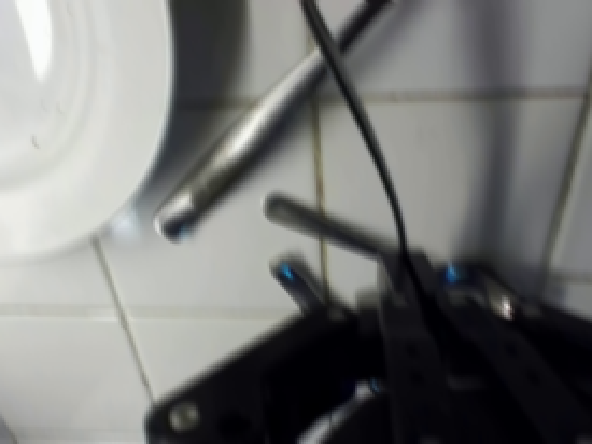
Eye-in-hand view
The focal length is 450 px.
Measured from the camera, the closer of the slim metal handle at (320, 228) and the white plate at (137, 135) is the white plate.
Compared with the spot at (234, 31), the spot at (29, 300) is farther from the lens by 82 mm.
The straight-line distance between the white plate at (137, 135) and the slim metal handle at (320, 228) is 83 mm.
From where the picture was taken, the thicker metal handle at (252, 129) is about 182 mm away.
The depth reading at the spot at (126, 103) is 167 mm.
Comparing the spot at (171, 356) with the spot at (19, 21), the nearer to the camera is the spot at (19, 21).
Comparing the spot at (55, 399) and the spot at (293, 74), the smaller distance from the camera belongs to the spot at (293, 74).
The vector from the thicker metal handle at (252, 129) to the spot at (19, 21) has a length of 91 mm.
